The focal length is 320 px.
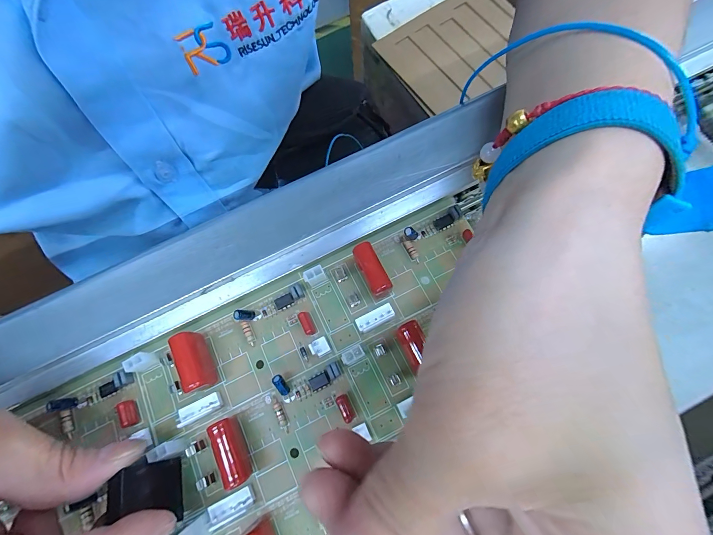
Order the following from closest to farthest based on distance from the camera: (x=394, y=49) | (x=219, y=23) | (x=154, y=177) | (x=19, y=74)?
(x=19, y=74) → (x=219, y=23) → (x=154, y=177) → (x=394, y=49)

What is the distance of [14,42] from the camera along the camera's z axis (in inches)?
4.81

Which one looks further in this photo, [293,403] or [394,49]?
[394,49]

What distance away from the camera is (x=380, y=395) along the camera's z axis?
15.6 cm

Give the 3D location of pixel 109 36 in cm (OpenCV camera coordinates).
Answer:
(-11.1, -10.3, 14.5)

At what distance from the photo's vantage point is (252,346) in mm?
165

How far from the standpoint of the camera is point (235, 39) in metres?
0.163

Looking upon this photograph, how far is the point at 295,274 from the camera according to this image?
0.577ft

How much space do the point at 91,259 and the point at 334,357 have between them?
0.277 metres

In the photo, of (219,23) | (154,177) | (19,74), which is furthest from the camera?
(154,177)

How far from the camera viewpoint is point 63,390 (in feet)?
0.522

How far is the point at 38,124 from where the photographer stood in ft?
0.480

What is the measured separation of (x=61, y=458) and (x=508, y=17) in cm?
68.6

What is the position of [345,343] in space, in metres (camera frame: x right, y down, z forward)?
(-0.005, 0.039, 0.164)

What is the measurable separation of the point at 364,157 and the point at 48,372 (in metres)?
0.193

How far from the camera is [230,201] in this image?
23.5 cm

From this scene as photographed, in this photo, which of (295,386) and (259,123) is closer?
(295,386)

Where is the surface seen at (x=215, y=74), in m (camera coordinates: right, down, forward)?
(-0.075, -0.102, 0.172)

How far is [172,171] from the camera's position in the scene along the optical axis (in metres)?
0.195

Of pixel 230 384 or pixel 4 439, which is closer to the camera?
pixel 4 439

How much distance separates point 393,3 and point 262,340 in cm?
61.5

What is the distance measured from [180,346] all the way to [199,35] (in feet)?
0.500

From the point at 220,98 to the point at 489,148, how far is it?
14.6 cm
